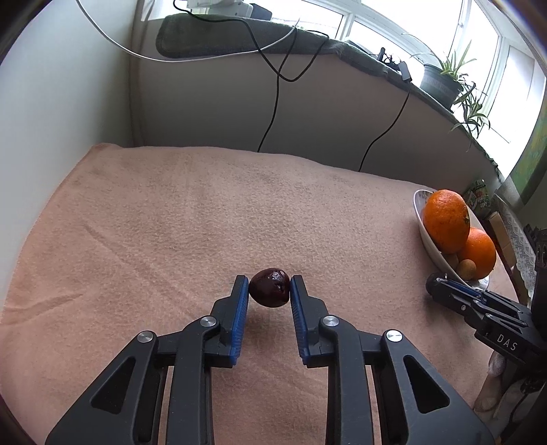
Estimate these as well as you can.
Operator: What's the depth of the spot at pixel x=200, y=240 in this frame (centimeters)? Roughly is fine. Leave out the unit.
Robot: 15
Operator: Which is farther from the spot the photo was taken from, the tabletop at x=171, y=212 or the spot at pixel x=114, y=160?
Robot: spot at pixel x=114, y=160
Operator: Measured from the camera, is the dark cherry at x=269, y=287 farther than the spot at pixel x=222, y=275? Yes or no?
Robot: No
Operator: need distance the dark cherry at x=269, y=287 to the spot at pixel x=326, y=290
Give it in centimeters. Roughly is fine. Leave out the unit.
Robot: 6
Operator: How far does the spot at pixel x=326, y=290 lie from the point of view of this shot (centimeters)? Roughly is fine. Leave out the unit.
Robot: 15
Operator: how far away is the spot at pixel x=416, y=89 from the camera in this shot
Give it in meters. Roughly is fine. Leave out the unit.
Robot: 0.31
